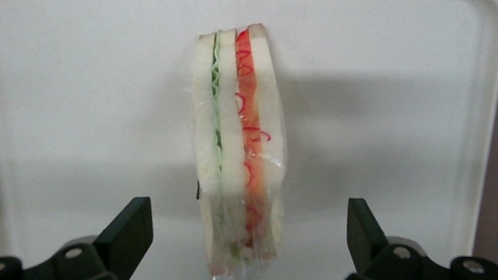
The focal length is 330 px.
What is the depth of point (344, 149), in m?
0.260
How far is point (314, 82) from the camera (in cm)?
24.7
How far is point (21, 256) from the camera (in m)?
0.262
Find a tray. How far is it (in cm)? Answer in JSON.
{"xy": [386, 101], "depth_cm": 25.3}
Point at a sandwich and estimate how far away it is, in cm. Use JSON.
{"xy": [239, 153], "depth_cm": 17.8}
